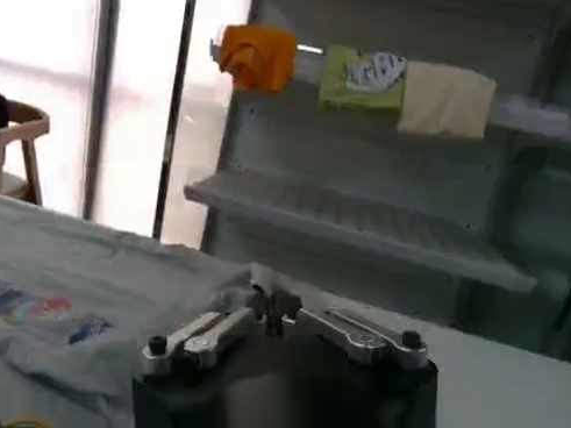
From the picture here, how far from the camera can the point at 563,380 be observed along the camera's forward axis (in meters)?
0.40

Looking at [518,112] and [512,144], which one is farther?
[512,144]

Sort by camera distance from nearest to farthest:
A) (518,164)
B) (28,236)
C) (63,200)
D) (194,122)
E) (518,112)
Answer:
1. (28,236)
2. (518,112)
3. (518,164)
4. (194,122)
5. (63,200)

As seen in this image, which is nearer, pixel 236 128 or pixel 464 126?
pixel 464 126

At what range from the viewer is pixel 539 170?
3.540 feet

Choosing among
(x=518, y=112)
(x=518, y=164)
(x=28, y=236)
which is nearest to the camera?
(x=28, y=236)

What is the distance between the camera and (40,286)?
12.78 inches

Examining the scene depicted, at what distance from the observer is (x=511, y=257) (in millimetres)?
1084

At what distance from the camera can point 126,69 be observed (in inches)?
63.56

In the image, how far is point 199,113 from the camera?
1568mm

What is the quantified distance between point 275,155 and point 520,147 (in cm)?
75.1

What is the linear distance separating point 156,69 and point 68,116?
20.23 inches

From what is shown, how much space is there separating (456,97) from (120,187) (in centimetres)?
142.6

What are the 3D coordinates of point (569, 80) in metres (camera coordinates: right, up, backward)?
(0.732, 0.343, -1.040)

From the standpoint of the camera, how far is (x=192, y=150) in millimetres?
1606

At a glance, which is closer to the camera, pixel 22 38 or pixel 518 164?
pixel 518 164

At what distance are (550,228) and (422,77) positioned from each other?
0.48m

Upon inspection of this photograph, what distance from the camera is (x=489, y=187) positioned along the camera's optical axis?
126.1 centimetres

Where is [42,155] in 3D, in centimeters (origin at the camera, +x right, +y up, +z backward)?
(-118.1, 28.5, -179.5)

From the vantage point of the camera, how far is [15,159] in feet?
5.80

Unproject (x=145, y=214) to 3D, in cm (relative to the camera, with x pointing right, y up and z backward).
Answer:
(-63.9, -0.3, -172.4)

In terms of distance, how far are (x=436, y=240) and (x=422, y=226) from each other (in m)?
0.11

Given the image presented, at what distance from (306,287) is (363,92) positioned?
593 mm
